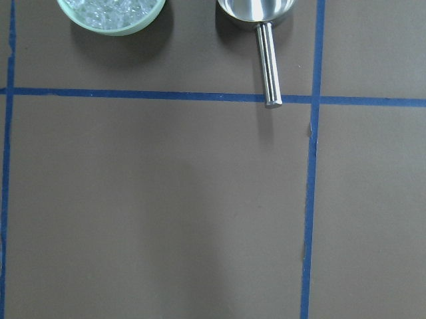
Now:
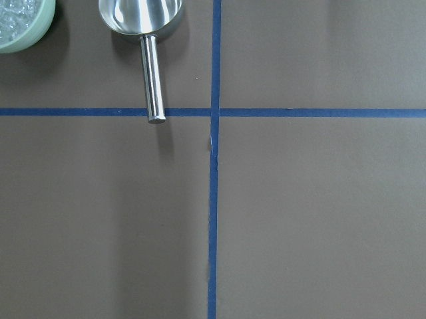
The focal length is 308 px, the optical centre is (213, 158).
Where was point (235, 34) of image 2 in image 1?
[338, 24]
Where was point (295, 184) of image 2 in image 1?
[392, 171]
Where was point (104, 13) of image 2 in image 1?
[220, 0]
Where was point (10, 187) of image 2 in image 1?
[112, 166]
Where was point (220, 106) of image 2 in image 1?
[321, 94]
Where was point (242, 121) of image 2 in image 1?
[342, 109]
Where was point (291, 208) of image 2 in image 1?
[387, 194]
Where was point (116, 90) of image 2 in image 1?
[219, 76]
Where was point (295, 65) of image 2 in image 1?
[396, 56]
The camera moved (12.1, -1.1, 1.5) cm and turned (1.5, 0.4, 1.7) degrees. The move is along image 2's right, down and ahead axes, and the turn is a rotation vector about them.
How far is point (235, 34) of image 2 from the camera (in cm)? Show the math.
In image 1: (338, 24)
Lens distortion: small
Corrected for the turn = (338, 24) rotated by (-1.5, -0.4, -1.7) degrees = (330, 30)
Disparity in x = 330 - 235 = 95 px
Pixels from centre = 330 - 213 = 117 px
Depth = (focal length * move right - pixels from centre * move ahead) / disparity = (308 * 12.1 - 117 * 1.5) / 95 = (3726.8 - 175.5) / 95 = 3551.3 / 95 = 37.4 cm
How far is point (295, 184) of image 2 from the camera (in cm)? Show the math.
In image 1: (392, 171)
Lens distortion: small
Corrected for the turn = (392, 171) rotated by (-1.5, -0.4, -1.7) degrees = (390, 174)
Disparity in x = 390 - 295 = 95 px
Pixels from centre = 390 - 213 = 177 px
Depth = (focal length * move right - pixels from centre * move ahead) / disparity = (308 * 12.1 - 177 * 1.5) / 95 = (3726.8 - 265.5) / 95 = 3461.3 / 95 = 36.4 cm
